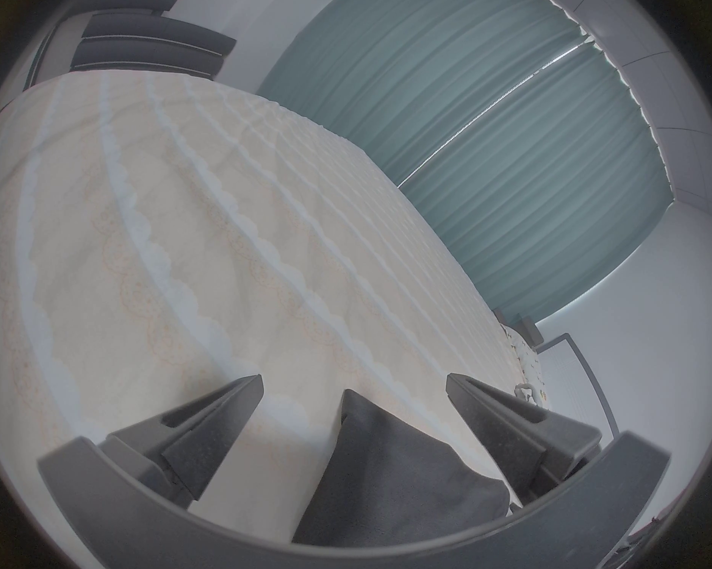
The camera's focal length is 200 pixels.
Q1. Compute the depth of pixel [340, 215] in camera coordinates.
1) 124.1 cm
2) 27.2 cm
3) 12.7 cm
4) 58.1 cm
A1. 2

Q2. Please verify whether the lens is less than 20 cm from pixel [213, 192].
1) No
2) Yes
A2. 2

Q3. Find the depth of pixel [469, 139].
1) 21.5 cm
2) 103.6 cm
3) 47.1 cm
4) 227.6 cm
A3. 2

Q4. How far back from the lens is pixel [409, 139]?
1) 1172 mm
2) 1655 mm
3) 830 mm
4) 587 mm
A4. 1

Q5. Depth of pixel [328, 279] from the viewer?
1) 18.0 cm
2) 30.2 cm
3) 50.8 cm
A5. 1

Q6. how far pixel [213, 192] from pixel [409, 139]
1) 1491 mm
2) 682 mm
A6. 1

